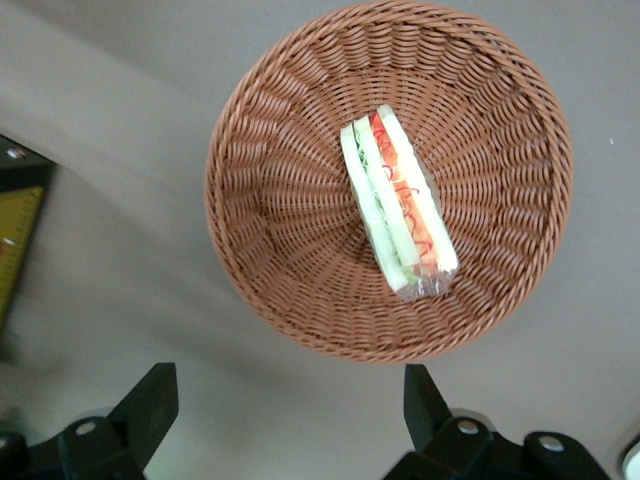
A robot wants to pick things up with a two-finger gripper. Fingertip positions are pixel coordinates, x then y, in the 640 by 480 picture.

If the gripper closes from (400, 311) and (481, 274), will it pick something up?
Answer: No

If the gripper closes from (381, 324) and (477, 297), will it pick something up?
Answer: No

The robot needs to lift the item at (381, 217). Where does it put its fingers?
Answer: [[351, 240], [453, 196]]

